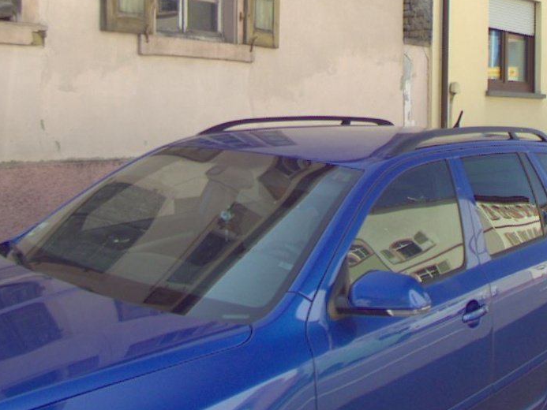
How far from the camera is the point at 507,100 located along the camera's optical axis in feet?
36.3

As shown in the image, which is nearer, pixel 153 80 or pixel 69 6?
pixel 69 6

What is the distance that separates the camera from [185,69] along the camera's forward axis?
6.61m

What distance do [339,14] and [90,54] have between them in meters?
3.20

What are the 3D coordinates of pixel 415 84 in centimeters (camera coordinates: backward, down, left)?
(-939, -140, -170)

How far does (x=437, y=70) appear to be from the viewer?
31.6 feet

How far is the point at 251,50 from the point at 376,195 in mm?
3028

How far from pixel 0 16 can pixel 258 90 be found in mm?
2650

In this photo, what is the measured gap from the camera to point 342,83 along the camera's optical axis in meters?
8.28

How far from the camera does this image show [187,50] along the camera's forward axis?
257 inches

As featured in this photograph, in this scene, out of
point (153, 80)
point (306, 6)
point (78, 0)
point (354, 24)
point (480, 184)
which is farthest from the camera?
point (354, 24)

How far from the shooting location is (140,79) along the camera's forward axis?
6254 millimetres

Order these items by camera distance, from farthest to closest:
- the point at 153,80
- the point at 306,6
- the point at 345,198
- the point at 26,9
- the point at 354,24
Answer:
1. the point at 354,24
2. the point at 306,6
3. the point at 153,80
4. the point at 26,9
5. the point at 345,198

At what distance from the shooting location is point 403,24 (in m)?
9.07

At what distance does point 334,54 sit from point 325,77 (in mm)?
274

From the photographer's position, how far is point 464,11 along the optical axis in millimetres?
9961

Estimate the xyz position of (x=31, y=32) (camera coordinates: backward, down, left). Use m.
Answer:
(-5.40, -1.17, 1.72)

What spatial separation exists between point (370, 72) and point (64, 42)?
3979 millimetres

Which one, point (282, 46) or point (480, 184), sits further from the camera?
point (282, 46)

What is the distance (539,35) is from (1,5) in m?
9.04

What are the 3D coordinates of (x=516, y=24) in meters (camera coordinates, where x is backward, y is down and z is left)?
(-11.35, -2.53, -3.53)

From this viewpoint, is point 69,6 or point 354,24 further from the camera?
point 354,24

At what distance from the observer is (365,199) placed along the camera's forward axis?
4.59 metres
